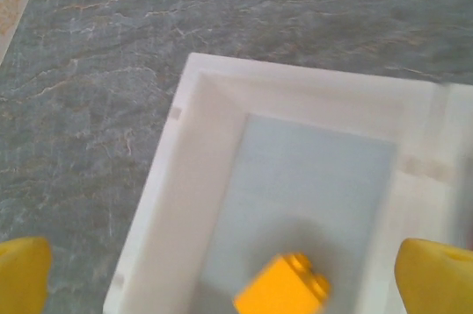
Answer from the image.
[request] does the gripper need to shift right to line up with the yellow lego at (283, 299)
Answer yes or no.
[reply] yes
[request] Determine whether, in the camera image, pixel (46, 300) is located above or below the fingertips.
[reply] below
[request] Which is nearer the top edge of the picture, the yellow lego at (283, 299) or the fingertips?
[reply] the fingertips
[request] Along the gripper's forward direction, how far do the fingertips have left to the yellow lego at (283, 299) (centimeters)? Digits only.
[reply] 5.1
